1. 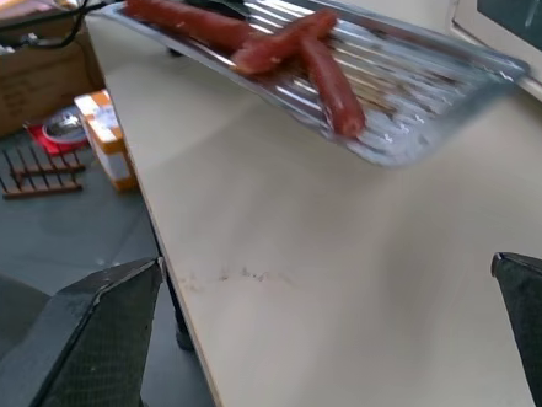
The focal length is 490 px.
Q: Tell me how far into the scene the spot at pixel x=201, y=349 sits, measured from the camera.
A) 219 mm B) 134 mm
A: A) 219 mm
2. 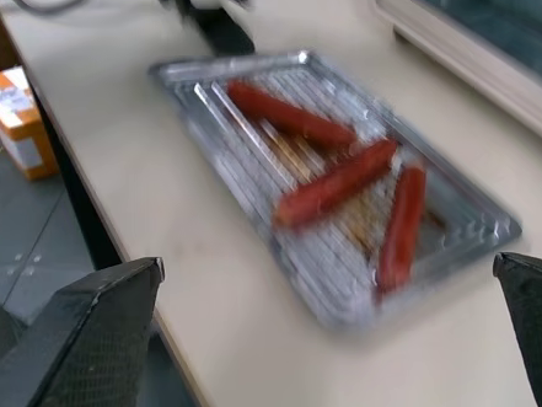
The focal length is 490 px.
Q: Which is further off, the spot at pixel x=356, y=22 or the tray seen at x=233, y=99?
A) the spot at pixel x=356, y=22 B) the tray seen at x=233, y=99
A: A) the spot at pixel x=356, y=22
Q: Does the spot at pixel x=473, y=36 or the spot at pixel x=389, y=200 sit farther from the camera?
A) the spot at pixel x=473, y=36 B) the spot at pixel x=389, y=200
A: A) the spot at pixel x=473, y=36
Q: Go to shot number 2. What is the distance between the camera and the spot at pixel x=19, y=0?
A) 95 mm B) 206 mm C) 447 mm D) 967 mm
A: C) 447 mm
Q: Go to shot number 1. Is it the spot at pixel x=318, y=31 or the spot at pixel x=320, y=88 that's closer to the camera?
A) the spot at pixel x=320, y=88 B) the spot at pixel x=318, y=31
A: A) the spot at pixel x=320, y=88
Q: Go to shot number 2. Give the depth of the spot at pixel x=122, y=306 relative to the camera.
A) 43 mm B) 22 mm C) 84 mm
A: C) 84 mm
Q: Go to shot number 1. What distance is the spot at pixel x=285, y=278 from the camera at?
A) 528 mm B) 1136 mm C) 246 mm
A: C) 246 mm
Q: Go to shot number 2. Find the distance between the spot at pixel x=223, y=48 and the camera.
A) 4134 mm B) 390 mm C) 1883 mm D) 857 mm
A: B) 390 mm
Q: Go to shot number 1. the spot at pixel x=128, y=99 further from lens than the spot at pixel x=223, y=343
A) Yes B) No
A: A) Yes
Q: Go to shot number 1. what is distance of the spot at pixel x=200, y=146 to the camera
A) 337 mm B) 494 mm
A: A) 337 mm
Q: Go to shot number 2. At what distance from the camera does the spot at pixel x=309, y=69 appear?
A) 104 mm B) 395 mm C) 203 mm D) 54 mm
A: B) 395 mm
